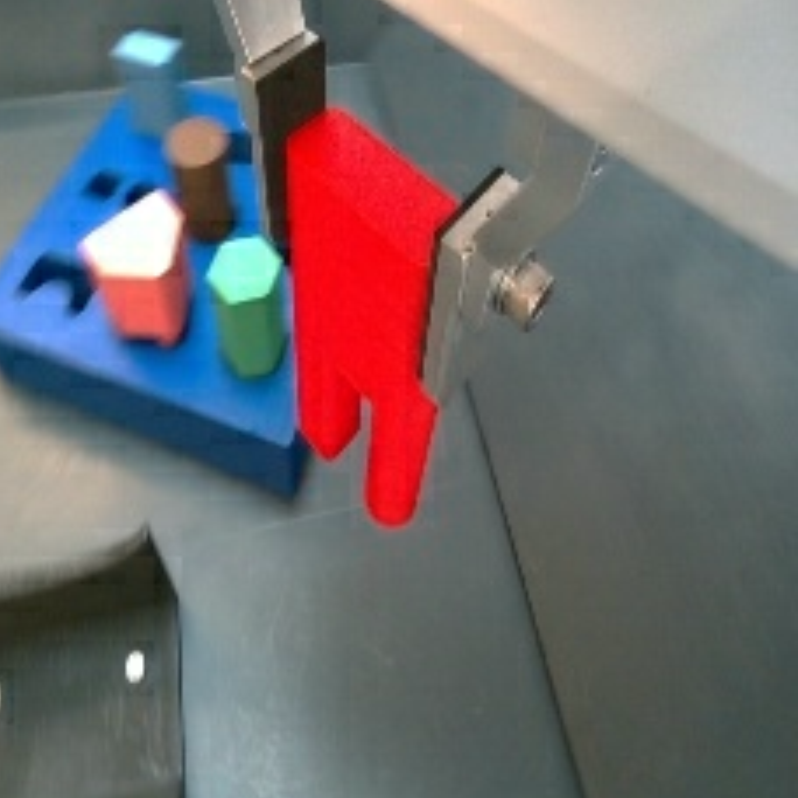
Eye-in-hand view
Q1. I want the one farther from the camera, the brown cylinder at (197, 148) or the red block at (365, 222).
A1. the brown cylinder

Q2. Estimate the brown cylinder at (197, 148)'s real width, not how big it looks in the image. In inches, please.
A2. 1.2 inches

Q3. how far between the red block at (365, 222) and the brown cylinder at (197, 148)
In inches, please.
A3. 10.4 inches

